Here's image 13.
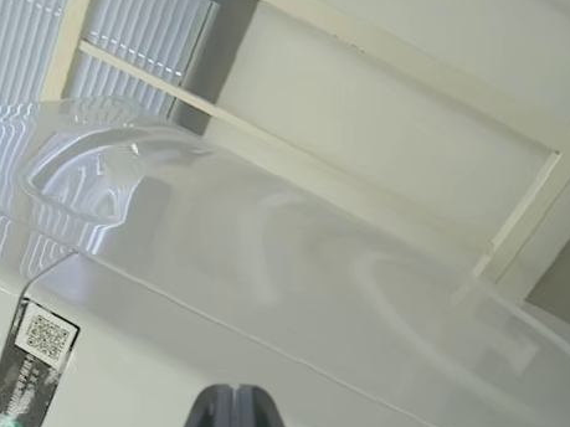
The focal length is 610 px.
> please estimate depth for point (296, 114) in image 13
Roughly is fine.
1043 mm
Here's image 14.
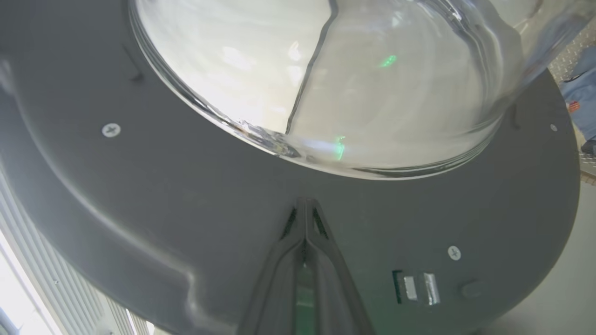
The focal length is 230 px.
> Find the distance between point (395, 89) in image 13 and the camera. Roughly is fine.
1021 mm
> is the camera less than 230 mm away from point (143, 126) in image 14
yes
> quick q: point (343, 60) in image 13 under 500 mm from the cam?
no
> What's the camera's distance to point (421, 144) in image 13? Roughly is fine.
1040 mm
